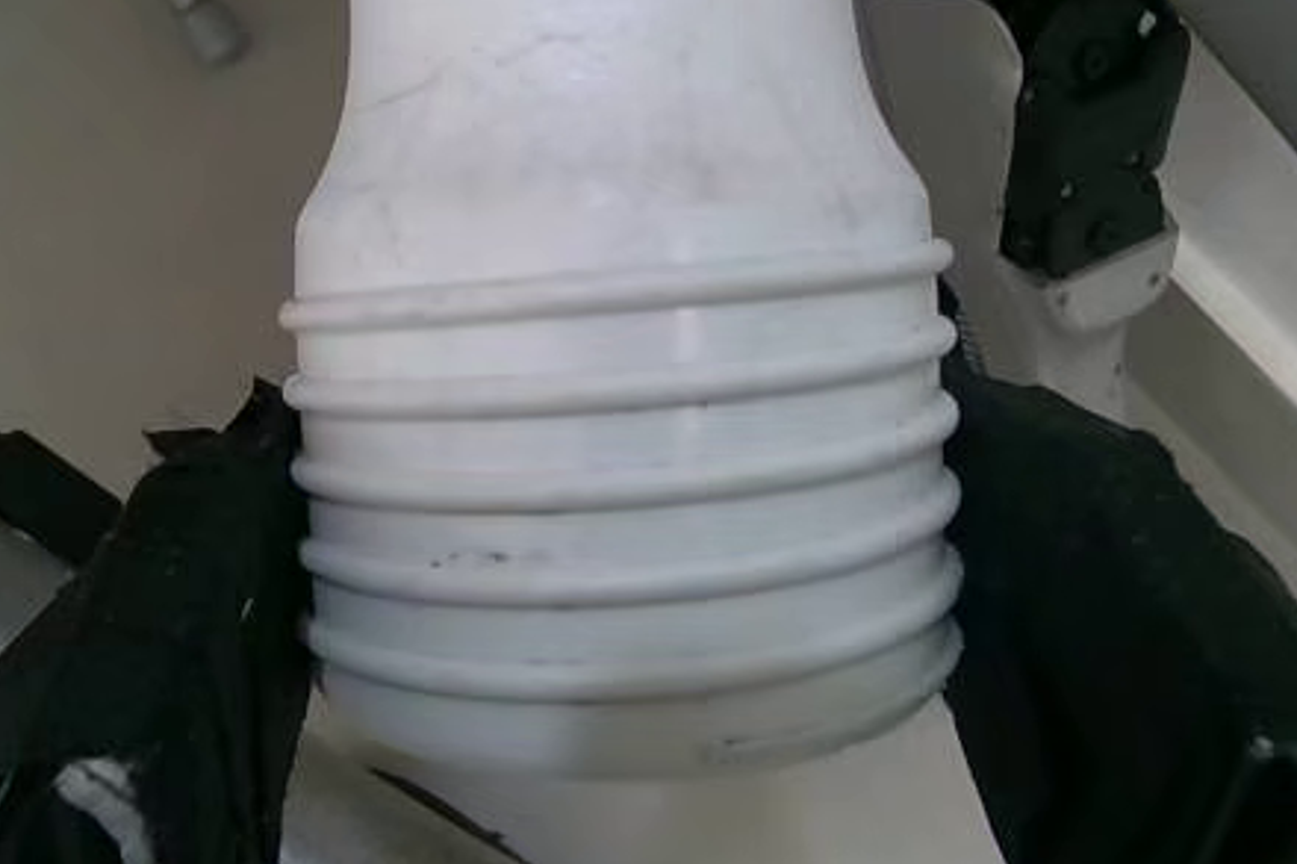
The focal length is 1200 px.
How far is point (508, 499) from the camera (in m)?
0.074
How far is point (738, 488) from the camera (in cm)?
7.4
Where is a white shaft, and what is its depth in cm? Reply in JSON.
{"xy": [620, 331], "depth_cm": 7.5}
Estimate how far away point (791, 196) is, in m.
0.079
